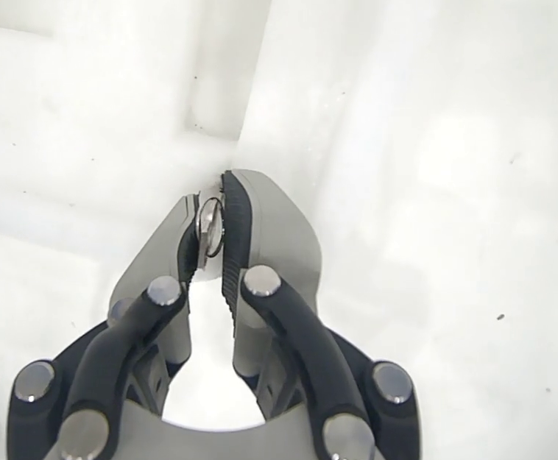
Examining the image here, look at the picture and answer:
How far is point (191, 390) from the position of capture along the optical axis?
22.0 centimetres

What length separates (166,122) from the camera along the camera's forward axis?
0.397 ft

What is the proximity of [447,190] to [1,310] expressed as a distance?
0.258 m

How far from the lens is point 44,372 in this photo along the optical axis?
69 mm

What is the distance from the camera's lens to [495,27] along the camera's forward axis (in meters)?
0.132

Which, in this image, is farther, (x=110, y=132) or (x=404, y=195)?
(x=404, y=195)

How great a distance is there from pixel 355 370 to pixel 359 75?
8.7 cm

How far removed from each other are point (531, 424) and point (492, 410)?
27 millimetres

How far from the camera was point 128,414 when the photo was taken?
0.061 m

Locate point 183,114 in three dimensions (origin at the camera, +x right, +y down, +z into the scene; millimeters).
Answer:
(-35, -42, 121)

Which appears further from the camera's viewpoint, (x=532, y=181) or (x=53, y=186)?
(x=532, y=181)

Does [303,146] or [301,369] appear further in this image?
[303,146]

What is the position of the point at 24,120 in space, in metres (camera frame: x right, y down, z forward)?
(-0.099, -0.042, 0.120)

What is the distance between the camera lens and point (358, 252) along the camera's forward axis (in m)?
0.175

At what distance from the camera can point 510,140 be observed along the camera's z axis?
0.496ft

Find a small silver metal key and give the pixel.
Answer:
(210, 221)

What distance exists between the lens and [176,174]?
0.129 metres

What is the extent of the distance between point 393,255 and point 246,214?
95mm
